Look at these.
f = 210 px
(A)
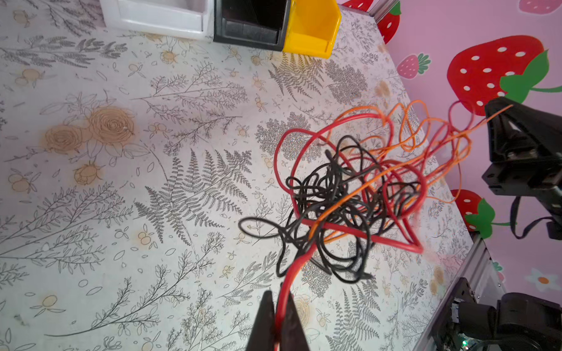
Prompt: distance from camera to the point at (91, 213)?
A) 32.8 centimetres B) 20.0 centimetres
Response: B) 20.0 centimetres

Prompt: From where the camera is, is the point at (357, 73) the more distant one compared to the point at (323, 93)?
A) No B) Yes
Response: B) Yes

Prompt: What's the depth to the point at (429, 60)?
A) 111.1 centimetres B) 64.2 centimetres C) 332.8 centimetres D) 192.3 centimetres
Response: B) 64.2 centimetres

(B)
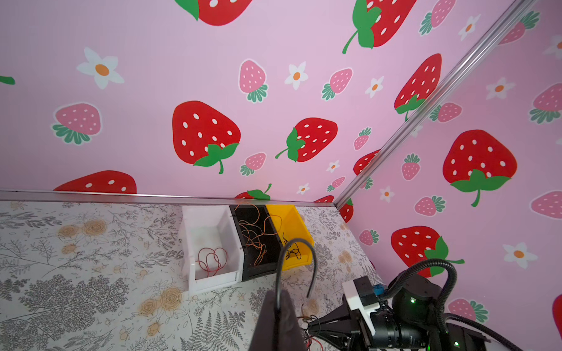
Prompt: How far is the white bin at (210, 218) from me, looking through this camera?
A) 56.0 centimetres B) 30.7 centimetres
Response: A) 56.0 centimetres

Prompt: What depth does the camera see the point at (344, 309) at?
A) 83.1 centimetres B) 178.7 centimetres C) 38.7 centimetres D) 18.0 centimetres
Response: C) 38.7 centimetres

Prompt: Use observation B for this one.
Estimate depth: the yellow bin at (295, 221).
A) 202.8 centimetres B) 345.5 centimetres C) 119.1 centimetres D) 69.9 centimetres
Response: D) 69.9 centimetres

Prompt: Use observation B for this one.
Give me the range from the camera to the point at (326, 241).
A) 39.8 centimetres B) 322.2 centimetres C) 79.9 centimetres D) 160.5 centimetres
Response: C) 79.9 centimetres

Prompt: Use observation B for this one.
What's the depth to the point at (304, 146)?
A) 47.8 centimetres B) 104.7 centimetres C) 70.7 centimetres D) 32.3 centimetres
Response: C) 70.7 centimetres

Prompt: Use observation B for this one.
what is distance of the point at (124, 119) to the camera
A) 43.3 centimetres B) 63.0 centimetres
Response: A) 43.3 centimetres

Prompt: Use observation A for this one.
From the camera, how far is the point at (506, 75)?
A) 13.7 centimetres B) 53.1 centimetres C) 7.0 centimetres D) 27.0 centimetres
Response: B) 53.1 centimetres

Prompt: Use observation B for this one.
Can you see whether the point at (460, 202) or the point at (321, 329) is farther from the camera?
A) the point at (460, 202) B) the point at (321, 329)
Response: A) the point at (460, 202)

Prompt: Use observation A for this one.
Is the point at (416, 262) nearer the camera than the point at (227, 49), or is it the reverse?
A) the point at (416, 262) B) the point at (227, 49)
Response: B) the point at (227, 49)

